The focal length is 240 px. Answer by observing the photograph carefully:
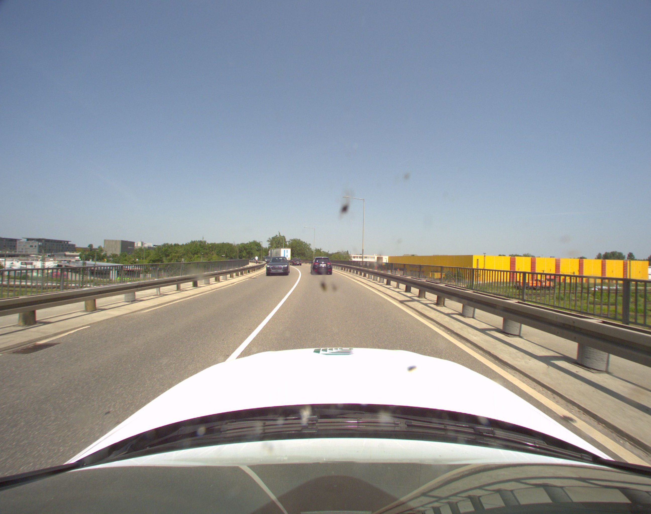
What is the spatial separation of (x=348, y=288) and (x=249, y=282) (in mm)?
6932

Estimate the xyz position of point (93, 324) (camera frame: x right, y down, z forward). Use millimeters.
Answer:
(-5567, 1589, 5719)

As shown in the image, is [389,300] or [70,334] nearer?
[70,334]

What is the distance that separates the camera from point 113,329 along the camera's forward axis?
5470mm

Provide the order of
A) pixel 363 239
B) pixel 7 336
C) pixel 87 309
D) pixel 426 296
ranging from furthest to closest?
pixel 363 239 → pixel 426 296 → pixel 87 309 → pixel 7 336

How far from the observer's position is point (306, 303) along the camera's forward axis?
319 inches

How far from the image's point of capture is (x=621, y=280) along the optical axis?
498 cm

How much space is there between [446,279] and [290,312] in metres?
8.57

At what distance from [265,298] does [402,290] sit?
224 inches

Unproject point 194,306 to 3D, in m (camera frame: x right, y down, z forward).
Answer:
(-4.44, 1.66, 7.99)

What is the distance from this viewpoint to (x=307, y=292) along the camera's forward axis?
1099 centimetres

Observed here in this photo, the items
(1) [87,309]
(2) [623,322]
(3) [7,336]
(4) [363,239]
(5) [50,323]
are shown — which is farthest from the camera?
(4) [363,239]

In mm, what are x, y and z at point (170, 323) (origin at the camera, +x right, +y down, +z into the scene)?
(-3899, 1634, 5952)

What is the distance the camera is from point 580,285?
580 centimetres

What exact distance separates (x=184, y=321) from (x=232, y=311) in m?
1.30

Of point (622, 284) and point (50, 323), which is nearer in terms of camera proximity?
point (622, 284)

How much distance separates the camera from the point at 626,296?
16.3ft

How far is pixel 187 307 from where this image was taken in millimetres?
7918

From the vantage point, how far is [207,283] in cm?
1316

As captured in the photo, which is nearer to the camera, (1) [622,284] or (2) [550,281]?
(1) [622,284]

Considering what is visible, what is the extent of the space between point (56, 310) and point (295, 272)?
19.6 metres

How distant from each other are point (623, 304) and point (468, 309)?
283 cm

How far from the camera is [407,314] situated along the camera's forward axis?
21.1 feet
